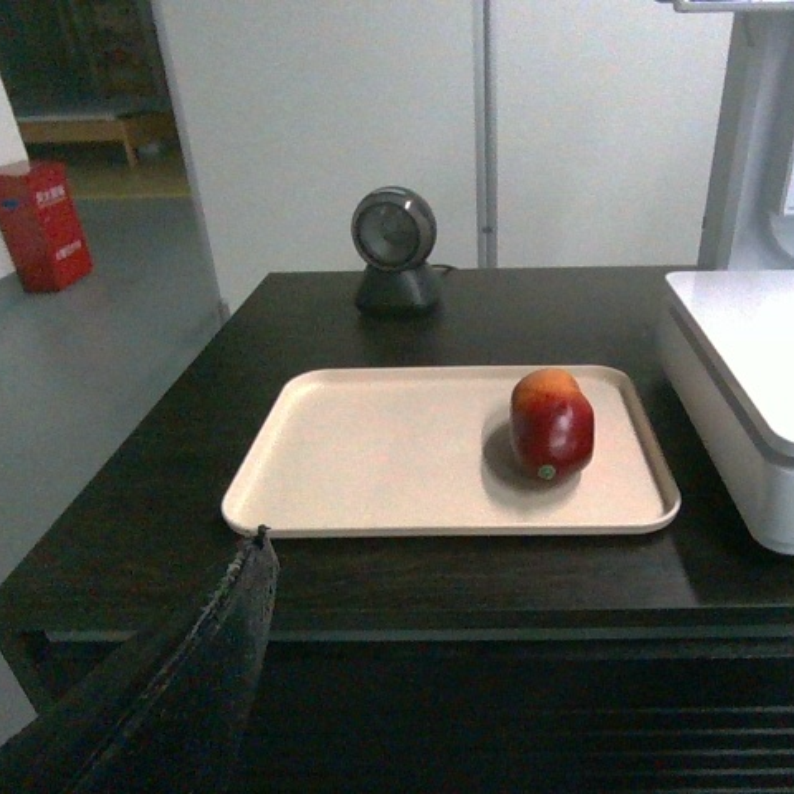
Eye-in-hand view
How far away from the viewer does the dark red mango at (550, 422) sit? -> Approximately 44.1 centimeters.
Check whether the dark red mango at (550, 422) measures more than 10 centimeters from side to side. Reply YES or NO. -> NO.
